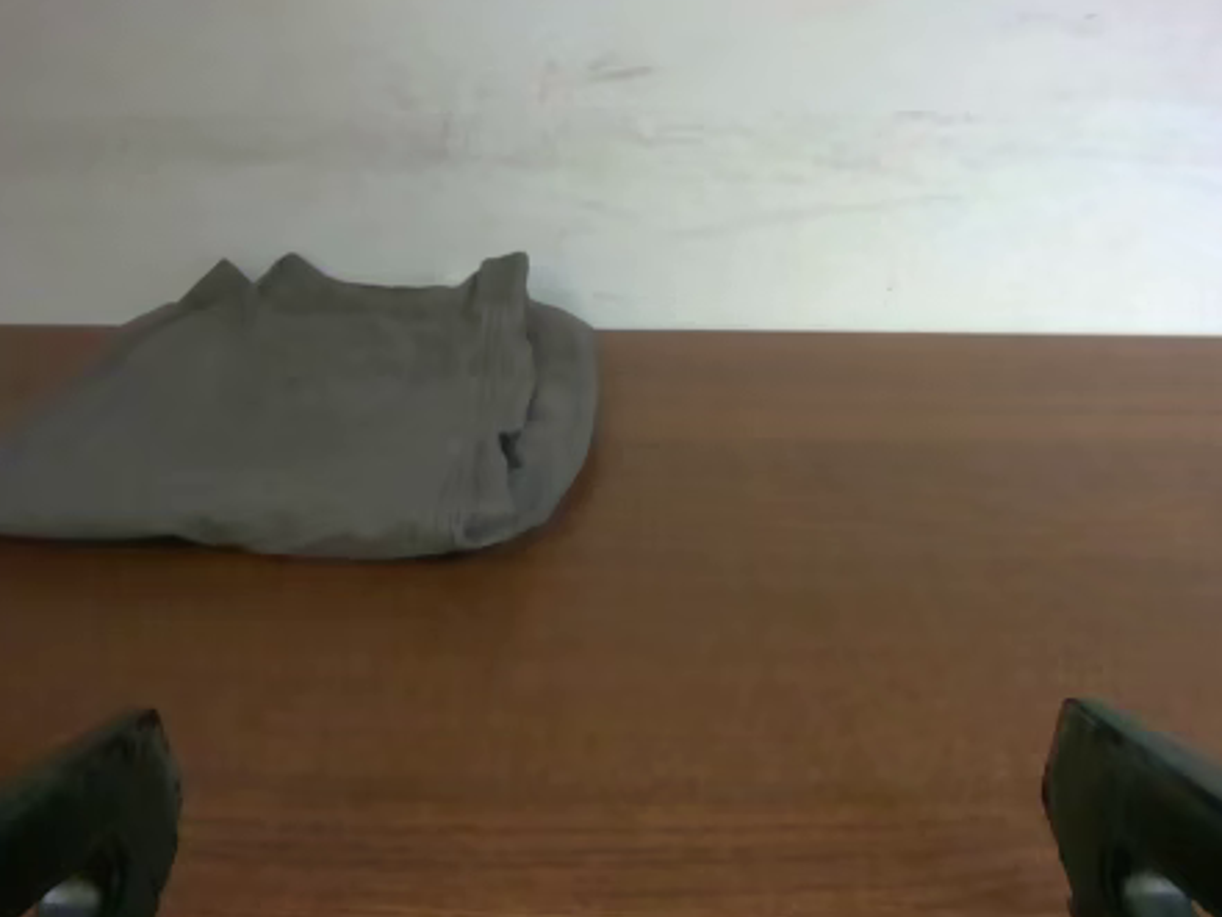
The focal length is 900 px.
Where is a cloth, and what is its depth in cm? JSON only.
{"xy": [317, 416], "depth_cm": 47.0}
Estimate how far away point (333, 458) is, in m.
0.433
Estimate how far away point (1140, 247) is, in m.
0.591
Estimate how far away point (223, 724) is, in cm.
31.9
